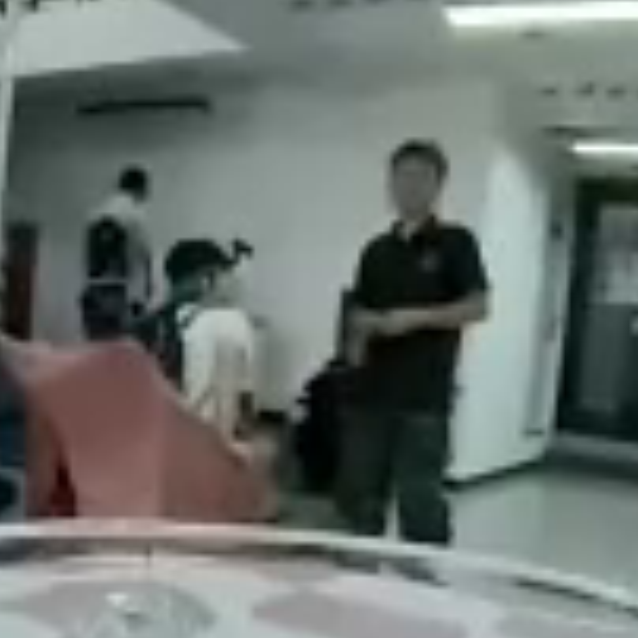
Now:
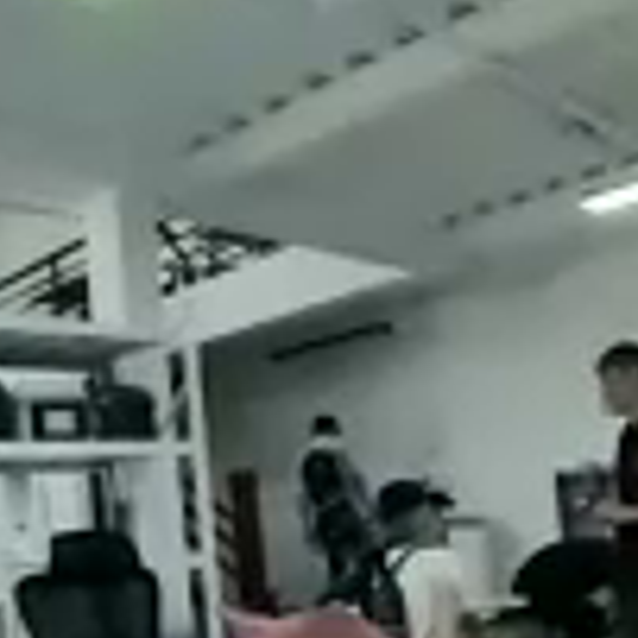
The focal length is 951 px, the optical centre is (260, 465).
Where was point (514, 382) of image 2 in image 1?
[323, 186]
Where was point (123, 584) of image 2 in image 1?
out of view
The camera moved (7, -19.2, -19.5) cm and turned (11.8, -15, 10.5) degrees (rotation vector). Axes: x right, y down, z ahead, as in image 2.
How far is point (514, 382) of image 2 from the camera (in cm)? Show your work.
Match in image 1: (323, 186)
Lens distortion: too large to triangulate
Estimated depth: about 549.2 cm
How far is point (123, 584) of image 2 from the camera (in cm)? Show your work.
Match in image 1: out of view, so can't triangulate
Estimated depth: about 295.1 cm
